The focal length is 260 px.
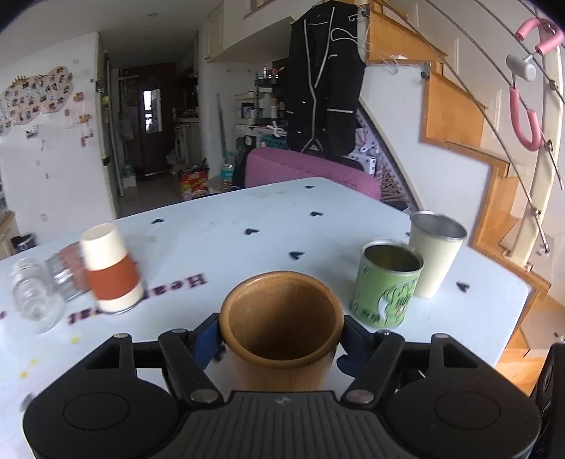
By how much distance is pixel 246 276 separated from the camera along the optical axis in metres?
0.36

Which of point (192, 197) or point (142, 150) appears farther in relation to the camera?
point (142, 150)

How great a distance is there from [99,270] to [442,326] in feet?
1.38

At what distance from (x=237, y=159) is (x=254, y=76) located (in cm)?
90.6

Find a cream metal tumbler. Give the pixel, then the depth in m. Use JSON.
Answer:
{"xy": [434, 258], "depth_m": 0.278}

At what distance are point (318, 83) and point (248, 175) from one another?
0.55 metres

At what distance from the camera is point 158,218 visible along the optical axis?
20.65 inches

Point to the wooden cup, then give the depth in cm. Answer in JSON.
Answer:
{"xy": [281, 332], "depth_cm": 16.5}

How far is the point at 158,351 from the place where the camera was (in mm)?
88

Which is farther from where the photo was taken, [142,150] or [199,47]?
[142,150]

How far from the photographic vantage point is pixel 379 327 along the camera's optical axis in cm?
27.6

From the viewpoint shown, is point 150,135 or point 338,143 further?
point 150,135

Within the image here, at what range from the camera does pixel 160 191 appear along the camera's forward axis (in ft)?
9.81

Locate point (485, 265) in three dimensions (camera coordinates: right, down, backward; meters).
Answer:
(0.381, 0.015, -0.384)

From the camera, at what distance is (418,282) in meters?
0.31

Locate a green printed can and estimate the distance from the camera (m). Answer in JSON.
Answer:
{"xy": [388, 286], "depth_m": 0.247}

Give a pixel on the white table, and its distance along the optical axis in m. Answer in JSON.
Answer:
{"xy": [247, 219], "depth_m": 0.520}

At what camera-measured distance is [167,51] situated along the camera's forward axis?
2378 millimetres

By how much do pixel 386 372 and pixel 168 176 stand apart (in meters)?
4.13

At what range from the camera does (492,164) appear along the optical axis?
0.45 metres

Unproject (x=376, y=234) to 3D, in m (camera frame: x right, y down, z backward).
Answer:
(0.177, -0.042, -0.470)
